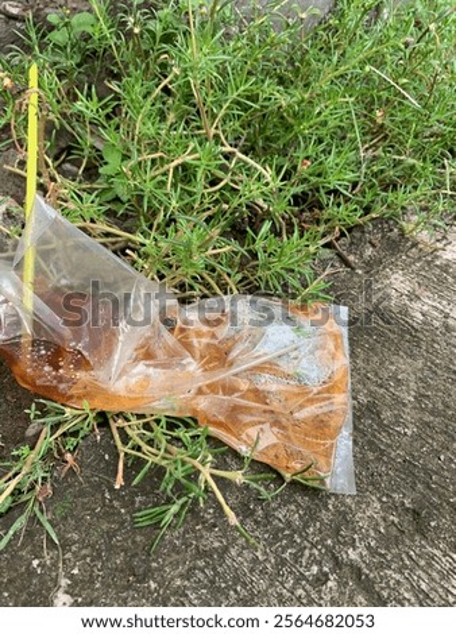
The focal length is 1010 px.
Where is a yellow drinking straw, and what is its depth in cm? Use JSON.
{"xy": [31, 188], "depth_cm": 60.8}
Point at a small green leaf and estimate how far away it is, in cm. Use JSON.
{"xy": [46, 525], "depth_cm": 55.7}
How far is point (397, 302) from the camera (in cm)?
68.4
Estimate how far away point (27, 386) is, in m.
0.620
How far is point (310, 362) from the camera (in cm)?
64.5
